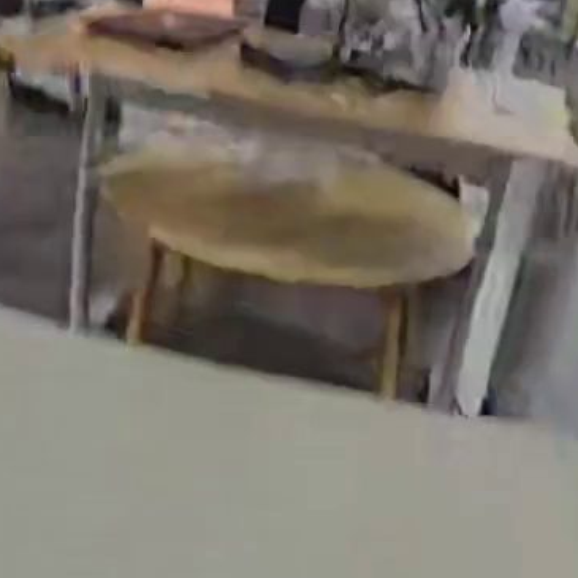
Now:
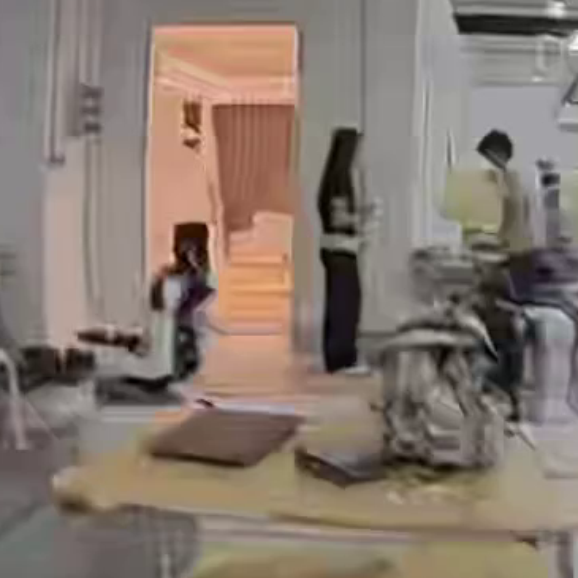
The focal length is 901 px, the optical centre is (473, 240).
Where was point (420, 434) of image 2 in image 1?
[374, 46]
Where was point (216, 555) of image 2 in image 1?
[137, 154]
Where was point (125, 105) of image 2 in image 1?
out of view
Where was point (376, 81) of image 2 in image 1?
out of view
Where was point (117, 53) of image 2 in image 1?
out of view
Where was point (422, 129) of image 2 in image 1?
out of view
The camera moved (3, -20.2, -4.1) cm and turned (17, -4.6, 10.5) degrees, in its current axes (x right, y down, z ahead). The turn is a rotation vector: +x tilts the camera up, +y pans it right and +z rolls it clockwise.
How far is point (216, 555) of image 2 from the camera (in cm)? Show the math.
Match in image 1: (137, 154)
Lens distortion: too large to triangulate
Depth ≈ 187.1 cm
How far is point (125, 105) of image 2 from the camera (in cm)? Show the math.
Match in image 1: out of view, so can't triangulate
Depth ≈ 623.1 cm
